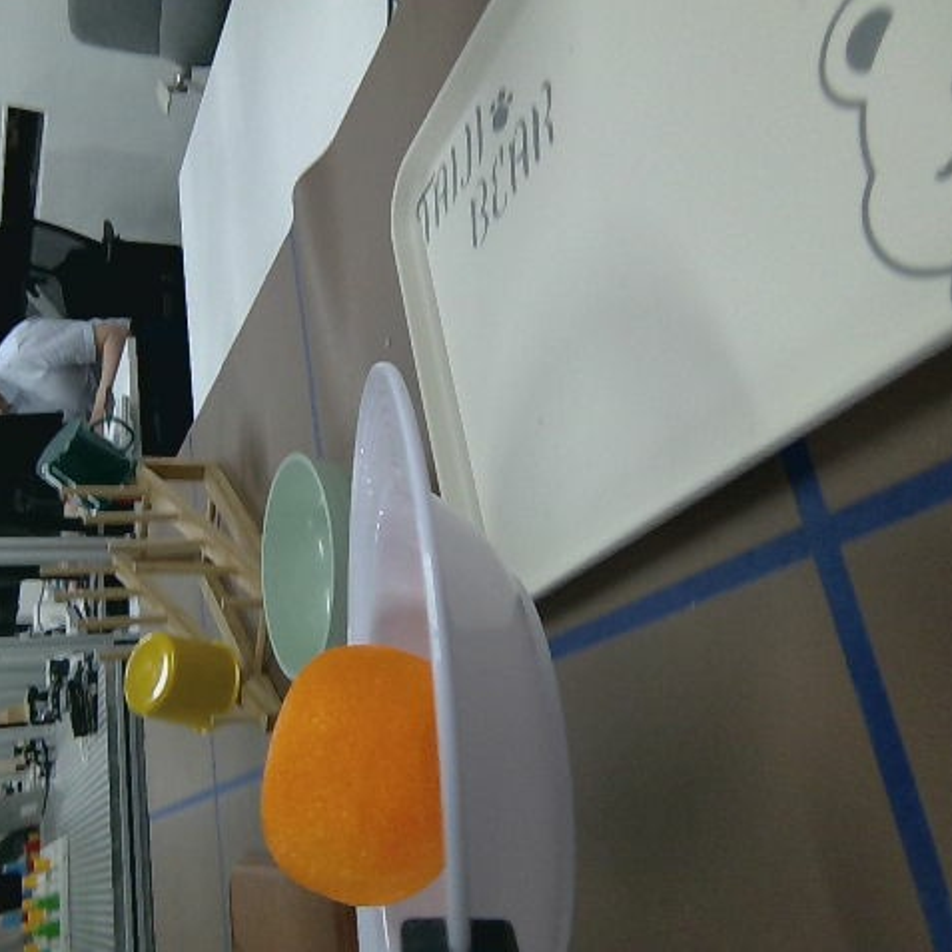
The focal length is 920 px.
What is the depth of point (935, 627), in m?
0.247
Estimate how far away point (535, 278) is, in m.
0.422
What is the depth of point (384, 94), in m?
0.590
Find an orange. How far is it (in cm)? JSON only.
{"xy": [350, 801], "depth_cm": 20.3}
